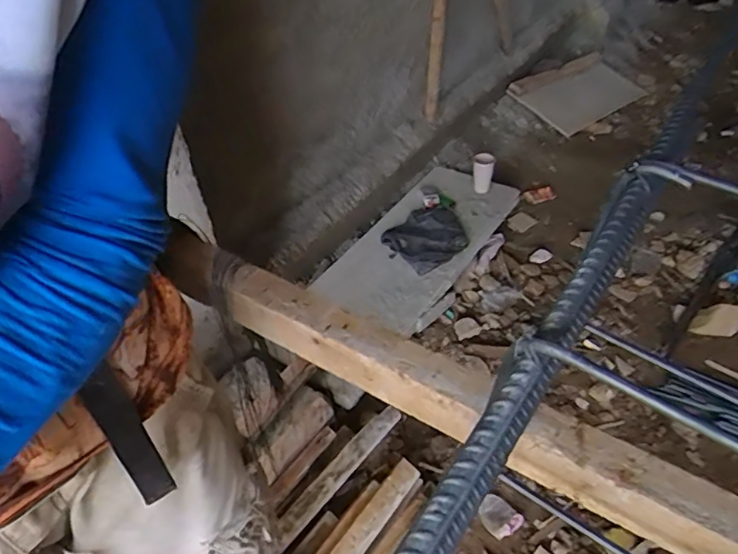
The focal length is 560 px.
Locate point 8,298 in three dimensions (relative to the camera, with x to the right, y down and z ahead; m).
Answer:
(-0.156, 0.009, 0.242)

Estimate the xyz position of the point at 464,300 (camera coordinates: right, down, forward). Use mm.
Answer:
(295, 73, 1719)

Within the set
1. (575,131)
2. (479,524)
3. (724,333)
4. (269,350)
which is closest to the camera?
(479,524)

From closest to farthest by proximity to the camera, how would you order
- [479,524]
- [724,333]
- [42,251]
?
[42,251]
[479,524]
[724,333]

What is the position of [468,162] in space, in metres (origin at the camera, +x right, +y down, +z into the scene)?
(0.392, -0.453, 2.197)

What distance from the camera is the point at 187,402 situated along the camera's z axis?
46.1cm

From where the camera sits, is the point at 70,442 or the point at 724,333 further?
the point at 724,333

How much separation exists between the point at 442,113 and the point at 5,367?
229.0 cm

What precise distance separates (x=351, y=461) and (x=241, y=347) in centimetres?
43.6

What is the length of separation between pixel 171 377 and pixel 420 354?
7.67 inches

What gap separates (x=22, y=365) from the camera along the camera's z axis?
23.6 centimetres

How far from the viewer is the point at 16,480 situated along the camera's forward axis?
0.350 m

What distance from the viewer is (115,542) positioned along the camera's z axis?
494 millimetres

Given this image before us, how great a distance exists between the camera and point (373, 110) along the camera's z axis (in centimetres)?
204.4

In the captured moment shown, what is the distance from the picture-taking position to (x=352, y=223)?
6.725 ft

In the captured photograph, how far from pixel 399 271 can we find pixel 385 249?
0.385 feet

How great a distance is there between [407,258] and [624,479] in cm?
135.4

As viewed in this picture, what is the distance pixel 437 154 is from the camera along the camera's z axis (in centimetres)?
230.6

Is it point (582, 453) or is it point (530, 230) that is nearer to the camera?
point (582, 453)

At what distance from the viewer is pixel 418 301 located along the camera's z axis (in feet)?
5.406

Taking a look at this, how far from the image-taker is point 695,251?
1855 millimetres

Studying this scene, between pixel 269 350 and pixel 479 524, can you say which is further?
pixel 269 350

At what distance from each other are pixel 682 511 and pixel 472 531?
96.4 centimetres
